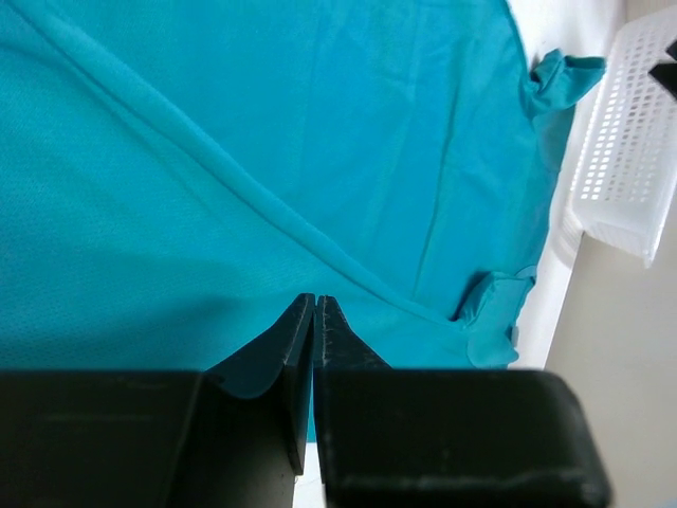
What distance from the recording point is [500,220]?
39.4 cm

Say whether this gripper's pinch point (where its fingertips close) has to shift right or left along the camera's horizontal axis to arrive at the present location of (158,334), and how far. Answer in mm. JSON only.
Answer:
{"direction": "left", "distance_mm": 59}

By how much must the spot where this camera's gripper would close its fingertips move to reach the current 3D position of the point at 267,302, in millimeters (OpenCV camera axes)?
(-24, 4, 43)

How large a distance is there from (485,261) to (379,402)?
1.258ft

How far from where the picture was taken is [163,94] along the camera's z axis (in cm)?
13.6

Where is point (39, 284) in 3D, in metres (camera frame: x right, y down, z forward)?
(-0.086, 0.008, 0.122)

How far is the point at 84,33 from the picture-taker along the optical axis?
0.12 meters

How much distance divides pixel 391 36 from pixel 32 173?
0.18 meters

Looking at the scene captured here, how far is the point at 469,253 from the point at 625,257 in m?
0.56

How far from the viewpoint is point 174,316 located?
158 millimetres

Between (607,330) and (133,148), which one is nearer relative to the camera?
(133,148)

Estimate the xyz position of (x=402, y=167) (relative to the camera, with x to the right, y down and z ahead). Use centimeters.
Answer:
(4.4, -5.5, 25.1)

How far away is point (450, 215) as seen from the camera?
31.3cm

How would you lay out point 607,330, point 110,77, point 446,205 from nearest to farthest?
point 110,77 < point 446,205 < point 607,330

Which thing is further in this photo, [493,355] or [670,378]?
[670,378]

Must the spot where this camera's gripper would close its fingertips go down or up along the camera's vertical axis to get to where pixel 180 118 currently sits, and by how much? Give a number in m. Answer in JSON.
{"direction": "up", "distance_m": 0.064}

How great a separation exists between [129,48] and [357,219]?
0.449ft

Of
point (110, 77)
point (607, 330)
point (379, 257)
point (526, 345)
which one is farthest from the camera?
point (607, 330)

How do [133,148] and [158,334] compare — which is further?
[158,334]

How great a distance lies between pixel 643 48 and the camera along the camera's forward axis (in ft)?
1.81

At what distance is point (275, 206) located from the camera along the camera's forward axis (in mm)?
181

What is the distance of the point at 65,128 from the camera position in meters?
0.12

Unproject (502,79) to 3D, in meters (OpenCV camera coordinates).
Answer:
(0.137, -0.142, 0.328)

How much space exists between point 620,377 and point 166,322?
807 mm

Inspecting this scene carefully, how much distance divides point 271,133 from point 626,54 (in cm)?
63.2

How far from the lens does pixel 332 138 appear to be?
0.20 m

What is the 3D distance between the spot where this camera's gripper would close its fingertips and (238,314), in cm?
4.8
